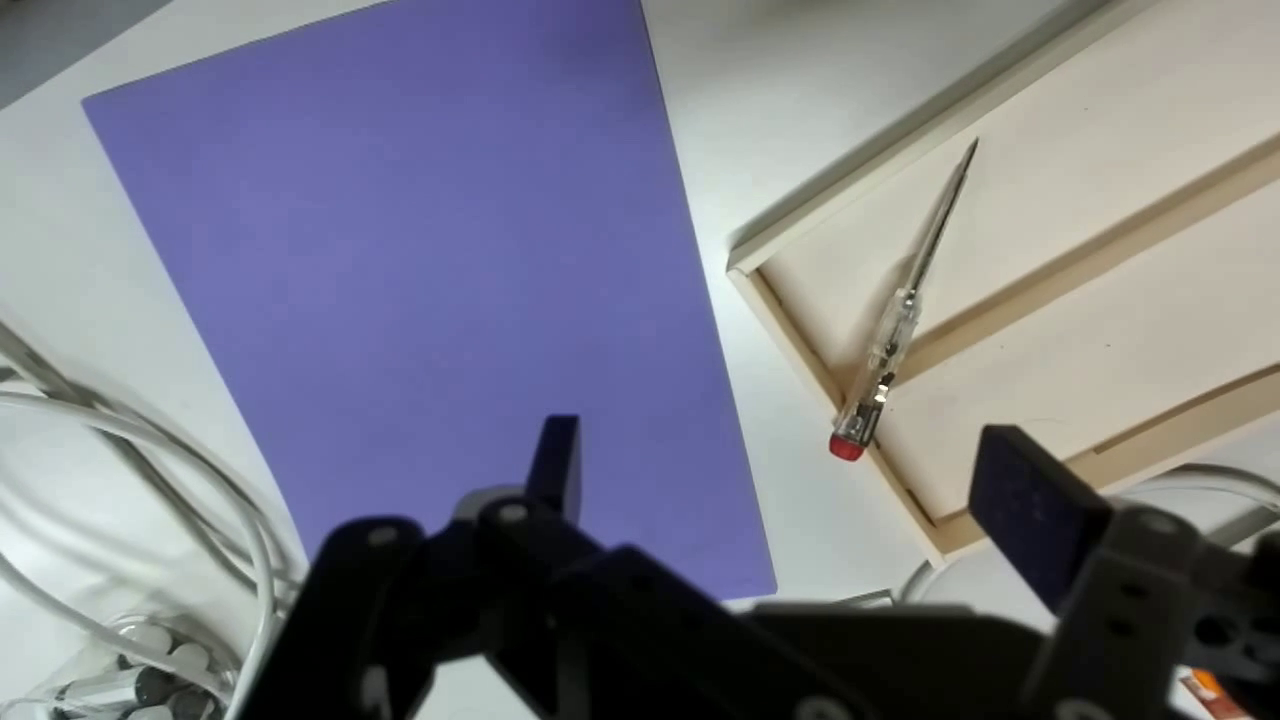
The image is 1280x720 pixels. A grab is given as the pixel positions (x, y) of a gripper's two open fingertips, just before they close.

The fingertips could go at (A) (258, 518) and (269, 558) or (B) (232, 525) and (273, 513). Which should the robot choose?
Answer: B

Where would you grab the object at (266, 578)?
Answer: [[234, 546], [296, 534]]

